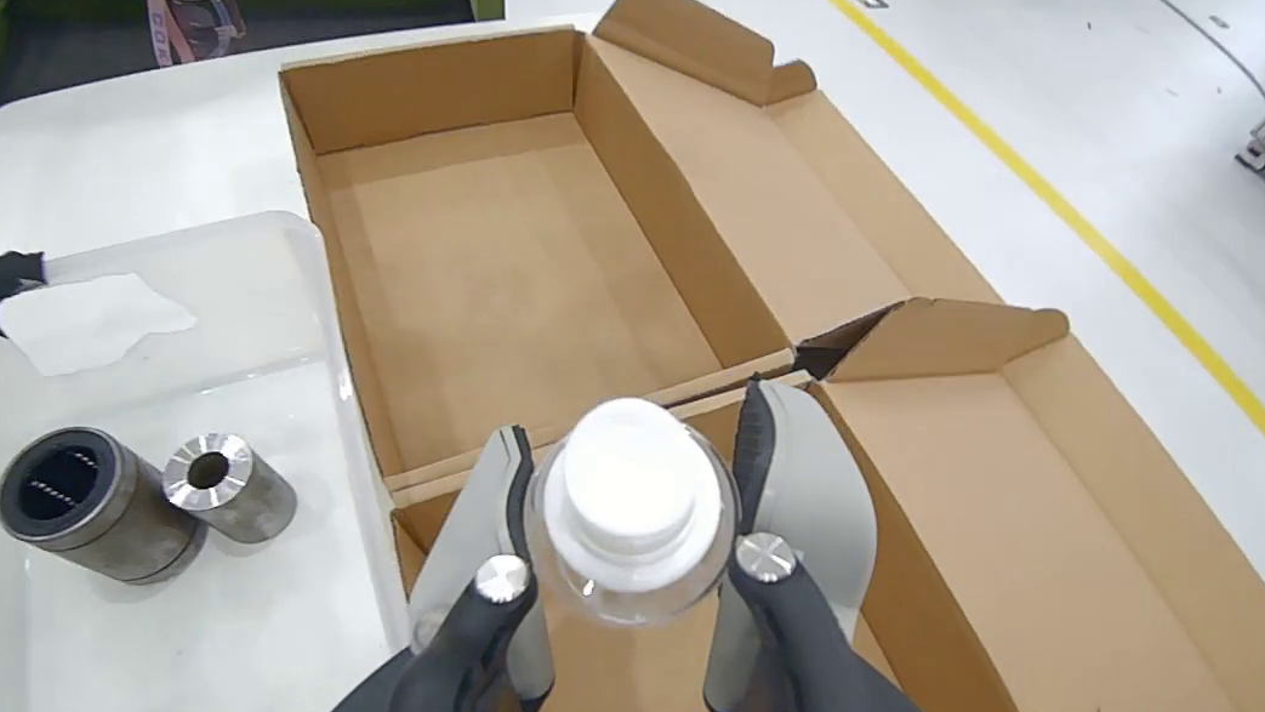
If arms enter from the left and right edges of the photo and the nearer arm always does the grasp, should the left arm take the banded grey cylinder at (214, 478)?
Options: yes | no
yes

If the two vertical halves of the frame changed places, would the banded grey cylinder at (214, 478) be found to the right of the centre line?
Options: yes | no
yes

